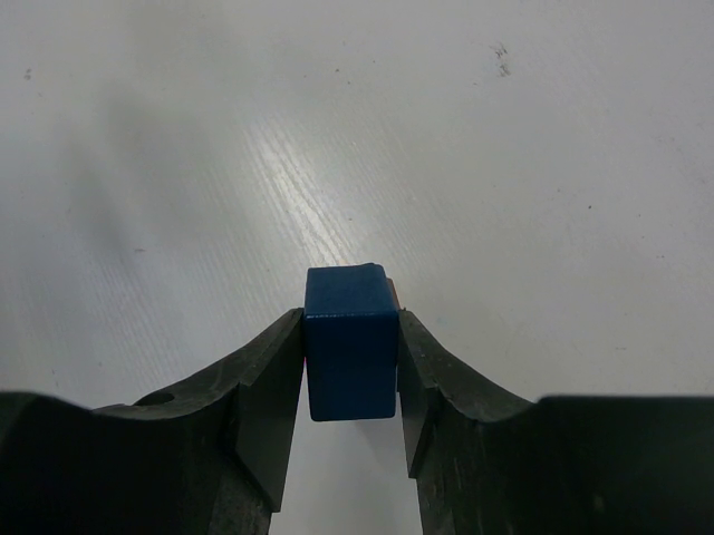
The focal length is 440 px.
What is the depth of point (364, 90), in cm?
30.0
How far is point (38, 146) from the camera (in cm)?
29.7
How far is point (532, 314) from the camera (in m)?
0.262
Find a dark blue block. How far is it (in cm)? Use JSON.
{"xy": [350, 331], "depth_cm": 13.5}
